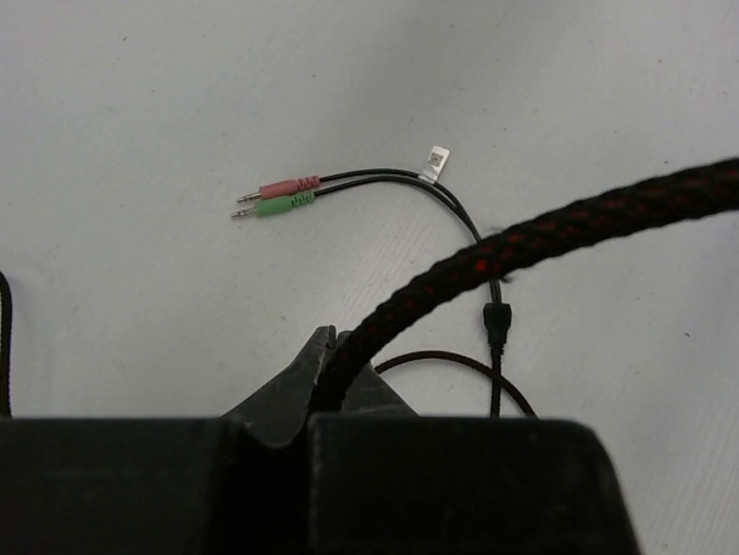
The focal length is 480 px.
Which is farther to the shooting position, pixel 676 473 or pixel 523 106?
pixel 523 106

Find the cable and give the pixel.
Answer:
(535,234)

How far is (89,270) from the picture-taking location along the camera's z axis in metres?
0.26

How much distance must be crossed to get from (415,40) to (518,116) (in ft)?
0.28

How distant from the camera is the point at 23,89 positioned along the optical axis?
294mm

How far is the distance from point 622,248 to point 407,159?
0.440 ft

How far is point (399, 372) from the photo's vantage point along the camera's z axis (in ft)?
0.83

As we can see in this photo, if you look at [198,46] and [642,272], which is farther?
[198,46]

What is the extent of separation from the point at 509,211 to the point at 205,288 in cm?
17.9

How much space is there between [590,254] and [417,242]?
9.9 cm

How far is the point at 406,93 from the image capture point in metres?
0.30

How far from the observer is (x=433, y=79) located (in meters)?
0.30

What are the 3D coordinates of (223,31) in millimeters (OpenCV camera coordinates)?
(-95, -161, 311)

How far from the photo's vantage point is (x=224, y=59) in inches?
11.99

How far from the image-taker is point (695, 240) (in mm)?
281

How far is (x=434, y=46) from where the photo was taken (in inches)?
12.30

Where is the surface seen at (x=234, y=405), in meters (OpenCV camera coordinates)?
(-0.070, 0.067, 0.246)

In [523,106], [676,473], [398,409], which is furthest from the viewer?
[523,106]
